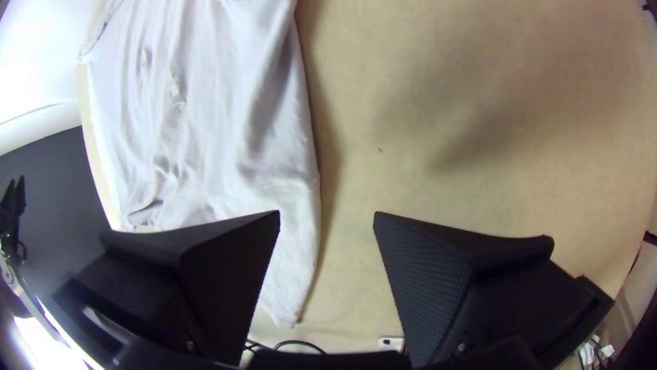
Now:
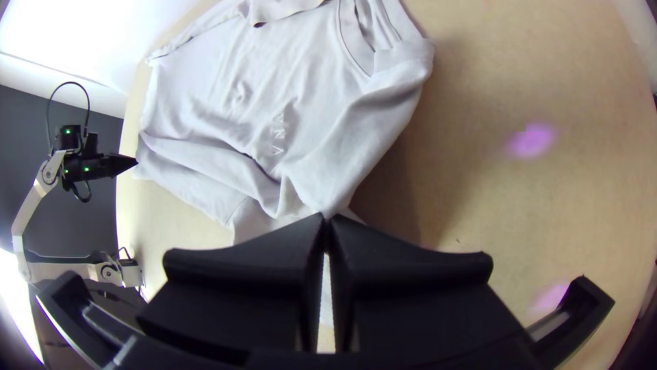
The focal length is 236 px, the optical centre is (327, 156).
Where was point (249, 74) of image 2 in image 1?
[147, 37]
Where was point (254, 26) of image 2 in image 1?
out of view
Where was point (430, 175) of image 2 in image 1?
[322, 77]
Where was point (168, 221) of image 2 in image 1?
[136, 204]
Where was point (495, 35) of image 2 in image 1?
out of view
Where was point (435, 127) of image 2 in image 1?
[317, 18]
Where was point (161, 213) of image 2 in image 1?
[130, 198]
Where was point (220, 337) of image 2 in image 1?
on the gripper
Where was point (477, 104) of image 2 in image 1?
out of view
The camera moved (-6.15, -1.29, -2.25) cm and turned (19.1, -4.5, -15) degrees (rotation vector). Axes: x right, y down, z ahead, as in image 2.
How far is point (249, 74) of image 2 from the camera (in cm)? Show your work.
In image 1: (147, 37)
Lens distortion: too large to triangulate
Depth by eye ≈ 26.4 cm
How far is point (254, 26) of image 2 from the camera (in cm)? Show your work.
In image 1: out of view, so can't triangulate
Depth by eye ≈ 27.9 cm
